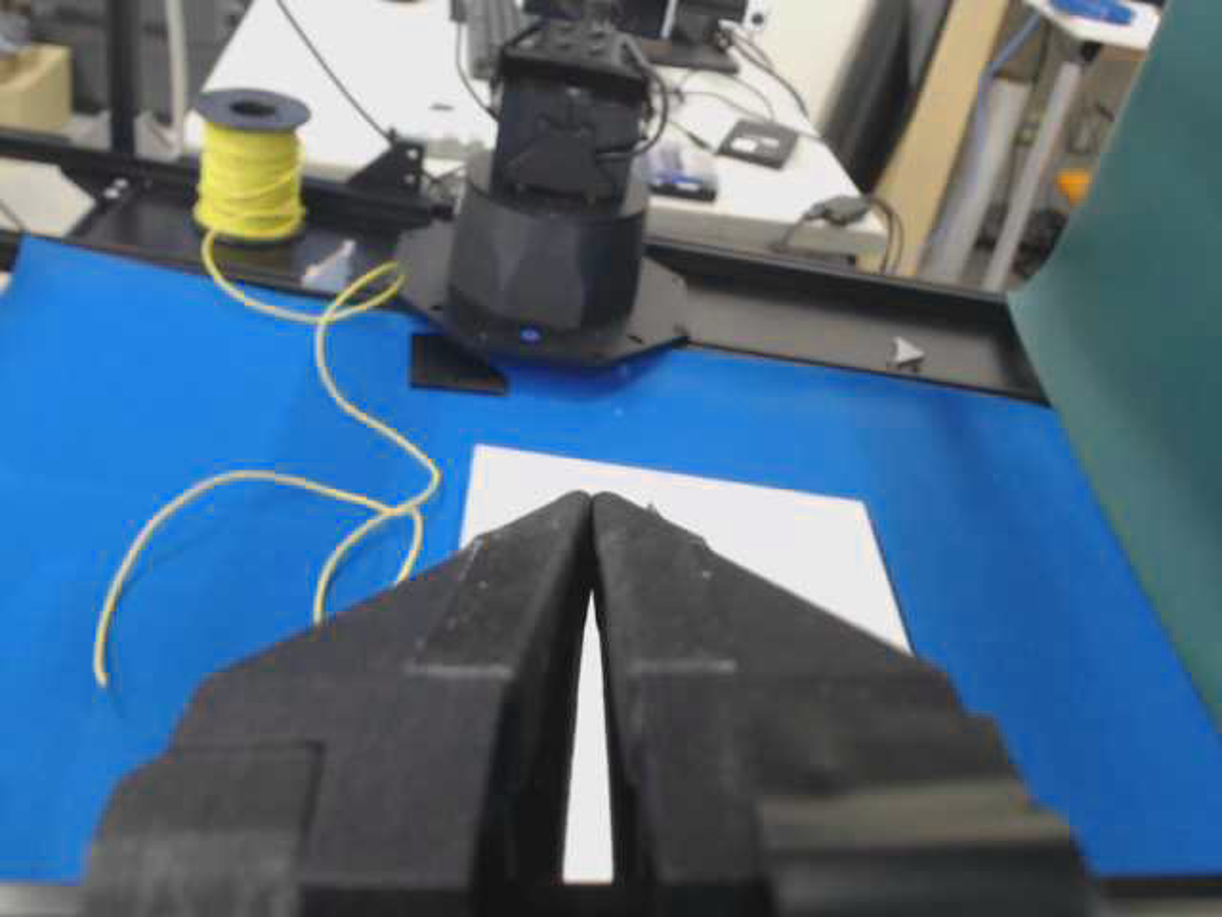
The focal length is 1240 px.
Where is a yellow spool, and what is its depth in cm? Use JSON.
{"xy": [252, 165], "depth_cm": 80.4}
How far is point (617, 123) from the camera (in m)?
0.66
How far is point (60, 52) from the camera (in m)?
2.84
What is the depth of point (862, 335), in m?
0.89
